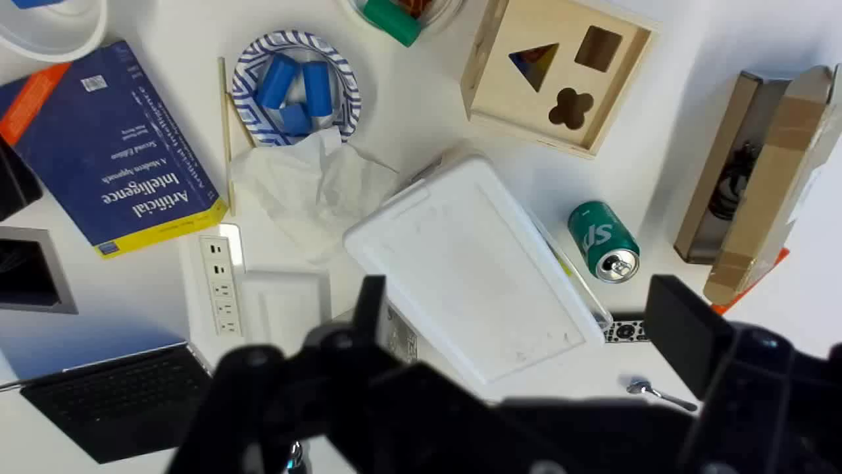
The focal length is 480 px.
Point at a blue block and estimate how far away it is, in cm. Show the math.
Location: (281, 73)
Opposite edges: (264, 108), (289, 58)
Size in the image = sqrt((289 - 264)**2 + (108 - 58)**2) = 56 px
Actual size ~ 6.7 cm
Distance from the camera = focal length * actual size / size in the image = 480 * 6.7 / 56 = 57.4 cm
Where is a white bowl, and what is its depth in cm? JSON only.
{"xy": [50, 33], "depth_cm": 55.0}
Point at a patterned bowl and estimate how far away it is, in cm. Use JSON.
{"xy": [299, 45], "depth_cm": 54.4}
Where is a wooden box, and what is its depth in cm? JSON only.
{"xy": [560, 50], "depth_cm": 44.8}
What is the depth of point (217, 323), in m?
0.803
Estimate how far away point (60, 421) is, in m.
0.904
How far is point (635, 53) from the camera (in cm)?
44.6
